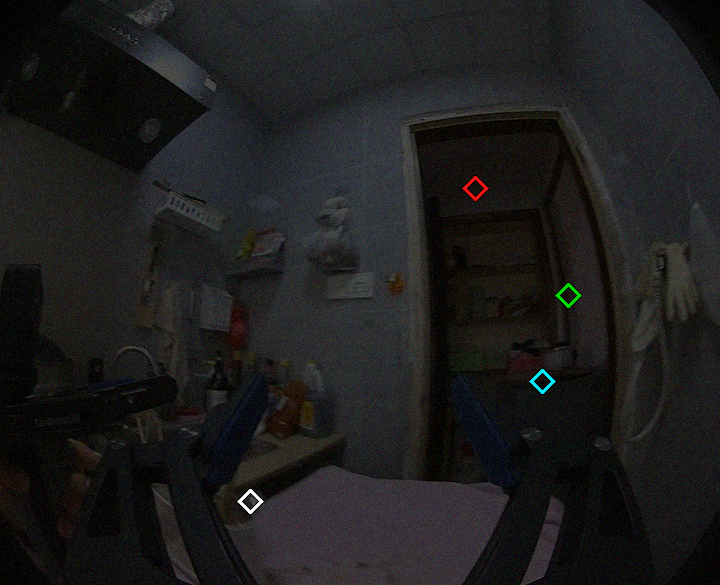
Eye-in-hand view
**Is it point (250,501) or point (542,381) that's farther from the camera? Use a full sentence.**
Of point (250,501) and point (542,381), the one with the larger depth is point (542,381).

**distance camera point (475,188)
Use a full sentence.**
From where the picture was taken, point (475,188) is about 196.6 centimetres away.

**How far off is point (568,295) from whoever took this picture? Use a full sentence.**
The distance between the lens and point (568,295) is 145.5 centimetres.

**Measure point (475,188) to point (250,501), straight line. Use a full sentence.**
Taking depth into account, point (475,188) and point (250,501) are 233.7 centimetres apart.

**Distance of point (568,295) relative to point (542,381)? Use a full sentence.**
Measured point to point, point (542,381) and point (568,295) are 89.2 centimetres apart.

